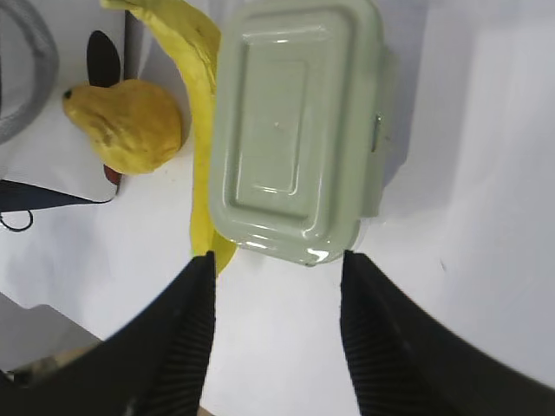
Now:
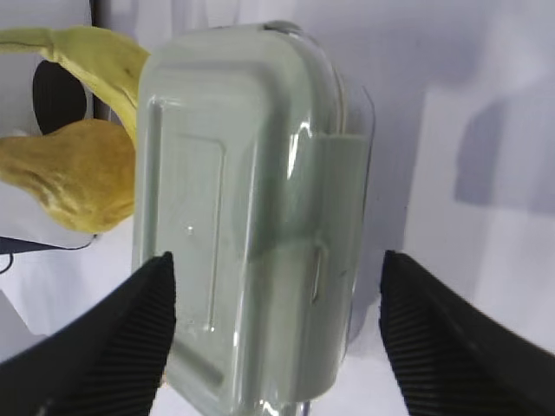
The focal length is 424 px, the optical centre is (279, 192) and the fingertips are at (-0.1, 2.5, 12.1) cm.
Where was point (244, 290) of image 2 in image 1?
[326, 146]
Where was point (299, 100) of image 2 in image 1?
[367, 23]
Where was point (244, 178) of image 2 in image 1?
[327, 78]
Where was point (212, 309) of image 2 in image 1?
[296, 175]
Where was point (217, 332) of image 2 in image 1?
[301, 187]
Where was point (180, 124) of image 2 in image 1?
[267, 53]
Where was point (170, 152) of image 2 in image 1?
[259, 73]
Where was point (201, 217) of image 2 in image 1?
[286, 114]
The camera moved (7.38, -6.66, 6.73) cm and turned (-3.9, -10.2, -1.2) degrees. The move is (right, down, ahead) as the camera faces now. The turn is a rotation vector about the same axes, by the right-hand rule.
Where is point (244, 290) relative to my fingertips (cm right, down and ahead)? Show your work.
Match in image 1: (326, 146)
Lens distortion: small
Without the rotation = (326, 146) rotated by (3.9, 10.2, 1.2) degrees = (407, 116)
Shift in y = 116 - 290 = -174 px
Pixels from centre = 116 - 192 = -76 px
Depth = (focal length * move down - pixels from centre * move ahead) / shift = (424 * (-6.66) - (-76) * 6.73) / (-174) = (-2823.84 - (-511.48)) / (-174) = -2312.36 / (-174) = 13.3 cm
Right of the camera = (x - centre x) * depth / focal length = (244 - 279) * 13.3 / 424 = -1.1 cm
Down from the camera = (y - centre y) * depth / focal length = (290 - 192) * 13.3 / 424 = 3.1 cm
From the fingertips = (right, down, depth) - fingertips = (-1.1, 3.1, 13.3) - (-0.1, 2.5, 12.1) = (-1.0, 0.6, 1.2) cm
Between the fingers? maybe
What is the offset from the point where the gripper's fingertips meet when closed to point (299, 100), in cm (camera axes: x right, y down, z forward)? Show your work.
Match in image 1: (367, 23)
Lens distortion: small
Without the rotation = (367, 23) rotated by (3.9, 10.2, 1.2) degrees = (458, -20)
Shift in x = 458 - 299 = 159 px
Pixels from centre = 458 - 279 = 179 px
Depth = (focal length * move right - pixels from centre * move ahead) / shift = (424 * 7.38 - 179 * 6.73) / 159 = (3129.12 - 1204.67) / 159 = 1924.45 / 159 = 12.1 cm
Right of the camera = (x - centre x) * depth / focal length = (299 - 279) * 12.1 / 424 = 0.6 cm
Down from the camera = (y - centre y) * depth / focal length = (100 - 192) * 12.1 / 424 = -2.6 cm
From the fingertips = (right, down, depth) - fingertips = (0.6, -2.6, 12.1) - (-0.1, 2.5, 12.1) = (0.7, -5.1, 0.0) cm
Between the fingers? no
